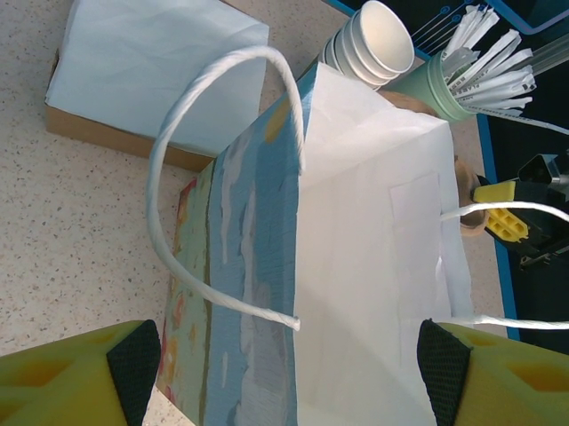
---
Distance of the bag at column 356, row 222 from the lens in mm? Its depth is about 297mm.
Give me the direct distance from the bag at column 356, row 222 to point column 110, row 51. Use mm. Around 287mm.
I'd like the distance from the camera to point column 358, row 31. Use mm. Close to 372mm.
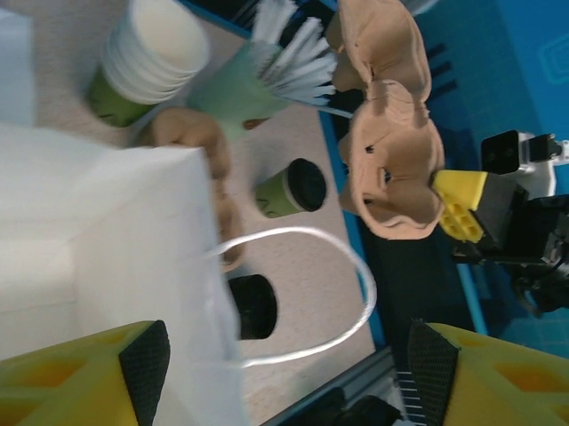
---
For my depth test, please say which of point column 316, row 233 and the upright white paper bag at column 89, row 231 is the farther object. The upright white paper bag at column 89, row 231 is further away.
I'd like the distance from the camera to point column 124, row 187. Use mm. The camera is 242mm from point column 124, row 187.
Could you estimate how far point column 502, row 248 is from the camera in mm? The camera is 281mm from point column 502, row 248.
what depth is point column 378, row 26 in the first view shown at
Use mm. About 410mm from the camera.
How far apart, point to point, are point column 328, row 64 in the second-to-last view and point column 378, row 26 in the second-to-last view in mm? My estimate is 74mm.
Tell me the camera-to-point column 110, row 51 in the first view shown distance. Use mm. Estimated at 334mm.
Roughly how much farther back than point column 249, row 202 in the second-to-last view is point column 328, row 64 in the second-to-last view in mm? 212mm.
